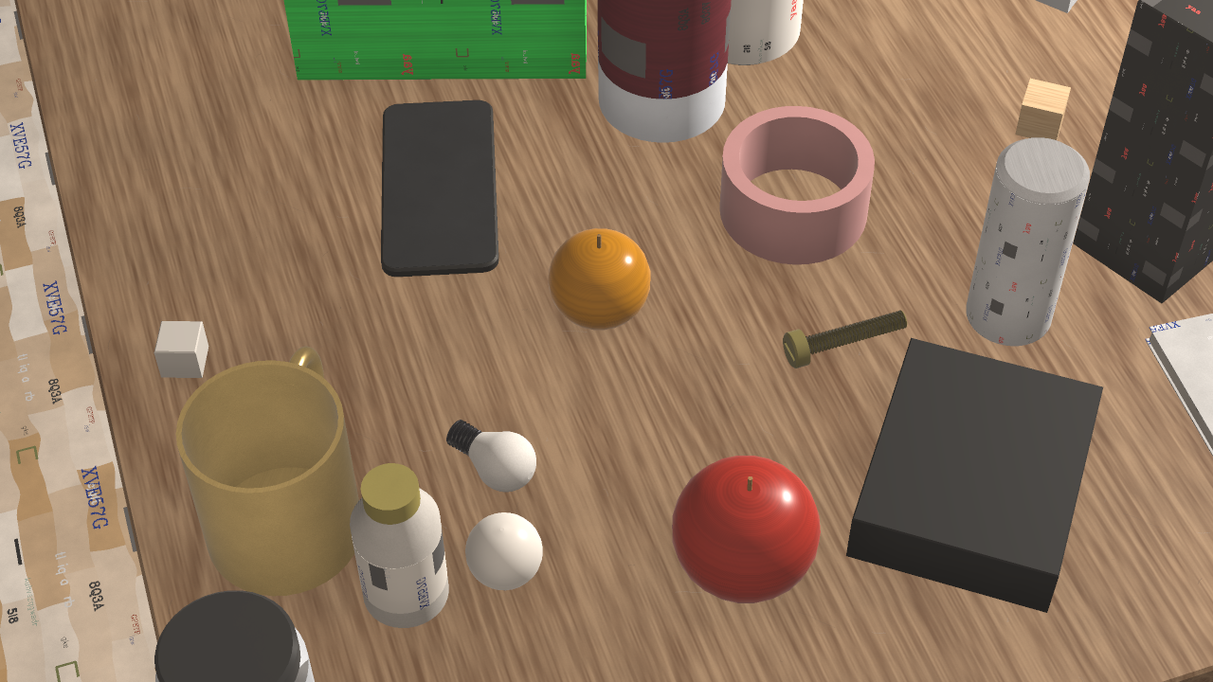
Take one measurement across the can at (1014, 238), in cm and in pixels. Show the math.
Physical size: about 5.2 cm
Edge pixels: (982, 230), (1069, 253)
Apparent size = sqrt((1069 - 982)^2 + (253 - 230)^2) = 90 px
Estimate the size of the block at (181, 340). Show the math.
Physical size: about 3.4 cm
Edge pixels: (181, 321), (181, 377)
Apparent size = 377 - 321 = 56 px
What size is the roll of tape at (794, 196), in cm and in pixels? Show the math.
Physical size: about 10.7 cm
Edge pixels: (787, 264), (804, 107)
Apparent size = sqrt((804 - 787)^2 + (264 - 107)^2) = 158 px
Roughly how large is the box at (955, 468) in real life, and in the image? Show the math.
Physical size: about 11.4 cm
Edge pixels: (876, 447), (1075, 500)
Apparent size = sqrt((1075 - 876)^2 + (500 - 447)^2) = 206 px
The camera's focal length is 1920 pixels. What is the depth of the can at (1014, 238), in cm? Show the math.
Depth = focal length * physical size / apparent size = 1920 * 5.2 / 90 = 110.9 cm
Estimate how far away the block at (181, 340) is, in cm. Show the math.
Depth = focal length * physical size / apparent size = 1920 * 3.4 / 56 = 116.6 cm
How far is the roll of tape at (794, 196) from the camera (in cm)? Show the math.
Depth = focal length * physical size / apparent size = 1920 * 10.7 / 158 = 130.0 cm
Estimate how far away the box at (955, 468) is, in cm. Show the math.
Depth = focal length * physical size / apparent size = 1920 * 11.4 / 206 = 106.3 cm
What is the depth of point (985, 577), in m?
1.054
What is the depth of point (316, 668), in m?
1.039
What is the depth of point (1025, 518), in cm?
105.5
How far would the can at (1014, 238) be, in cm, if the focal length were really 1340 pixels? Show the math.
Depth = focal length * physical size / apparent size = 1340 * 5.2 / 90 = 77.4 cm
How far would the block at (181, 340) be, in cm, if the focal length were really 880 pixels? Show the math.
Depth = focal length * physical size / apparent size = 880 * 3.4 / 56 = 53.4 cm
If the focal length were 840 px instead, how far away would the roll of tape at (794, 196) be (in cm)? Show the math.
Depth = focal length * physical size / apparent size = 840 * 10.7 / 158 = 56.9 cm
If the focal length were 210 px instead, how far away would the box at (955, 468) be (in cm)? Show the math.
Depth = focal length * physical size / apparent size = 210 * 11.4 / 206 = 11.6 cm
